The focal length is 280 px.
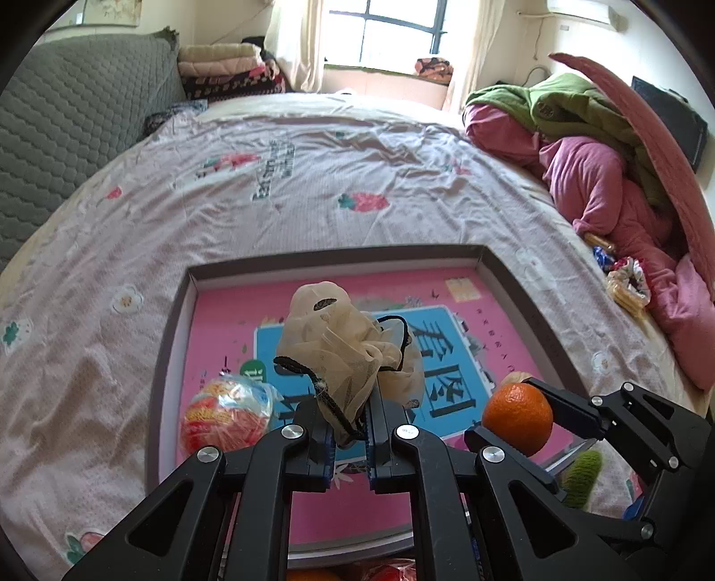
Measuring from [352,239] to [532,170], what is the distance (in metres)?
0.742

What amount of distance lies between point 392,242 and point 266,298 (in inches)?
6.31

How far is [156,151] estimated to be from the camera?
1.498 feet

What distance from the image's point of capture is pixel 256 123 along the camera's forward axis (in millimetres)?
599

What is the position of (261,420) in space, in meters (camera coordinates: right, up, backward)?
(-0.046, -0.057, -0.125)

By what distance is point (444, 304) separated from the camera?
0.811 feet

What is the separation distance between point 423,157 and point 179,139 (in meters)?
0.618

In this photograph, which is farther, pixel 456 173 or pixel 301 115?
pixel 301 115

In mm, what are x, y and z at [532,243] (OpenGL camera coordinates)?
(285, 101, -364)

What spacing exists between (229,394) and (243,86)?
5.993 feet

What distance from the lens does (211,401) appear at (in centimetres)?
11.8

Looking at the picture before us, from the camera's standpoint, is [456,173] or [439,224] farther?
[456,173]

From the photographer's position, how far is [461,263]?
0.917ft

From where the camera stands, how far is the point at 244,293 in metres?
0.236

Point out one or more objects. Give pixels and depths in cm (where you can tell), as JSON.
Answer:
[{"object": "pink strawberry-print bedsheet", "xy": [291, 179], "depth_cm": 38.8}, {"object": "crumpled beige mesh bag", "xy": [344, 344]}, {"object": "pink-lined tray", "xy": [526, 309], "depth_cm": 22.4}]

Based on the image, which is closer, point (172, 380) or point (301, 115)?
point (172, 380)

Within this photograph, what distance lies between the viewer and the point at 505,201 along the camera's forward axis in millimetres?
434

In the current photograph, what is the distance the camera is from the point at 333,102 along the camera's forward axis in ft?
3.312
